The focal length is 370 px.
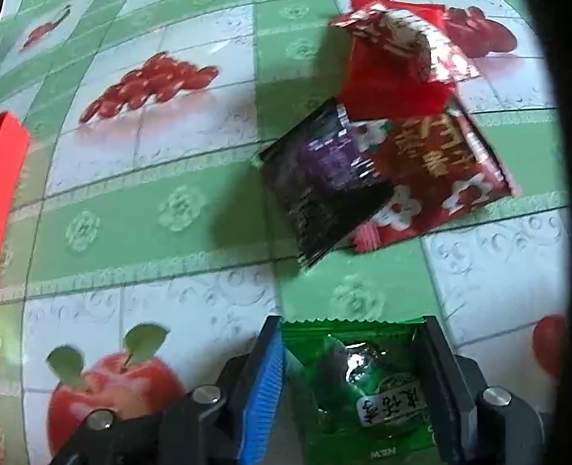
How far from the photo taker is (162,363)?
13.0 centimetres

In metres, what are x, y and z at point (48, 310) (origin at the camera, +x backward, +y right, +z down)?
(-0.150, -0.118, 0.036)

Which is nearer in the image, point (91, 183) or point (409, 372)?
point (409, 372)

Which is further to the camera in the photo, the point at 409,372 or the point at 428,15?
the point at 428,15

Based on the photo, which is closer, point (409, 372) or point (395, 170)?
point (409, 372)

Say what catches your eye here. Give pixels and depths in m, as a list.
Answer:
- green snack (365, 397): 0.100 m
- table (174, 212): 0.160 m

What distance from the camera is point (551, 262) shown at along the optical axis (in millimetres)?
120

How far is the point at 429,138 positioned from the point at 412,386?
92 millimetres

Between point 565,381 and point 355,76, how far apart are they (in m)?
0.16

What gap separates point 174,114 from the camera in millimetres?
189

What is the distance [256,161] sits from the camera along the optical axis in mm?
165

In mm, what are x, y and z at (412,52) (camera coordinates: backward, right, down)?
(-142, 53, -80)

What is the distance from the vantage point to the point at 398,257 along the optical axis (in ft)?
0.44

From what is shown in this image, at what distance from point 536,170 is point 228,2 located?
24.5cm

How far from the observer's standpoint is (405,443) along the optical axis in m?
0.10

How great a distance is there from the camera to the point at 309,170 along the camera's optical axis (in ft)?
0.44

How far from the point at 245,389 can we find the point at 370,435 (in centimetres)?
4.7

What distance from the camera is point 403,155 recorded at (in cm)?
13.7
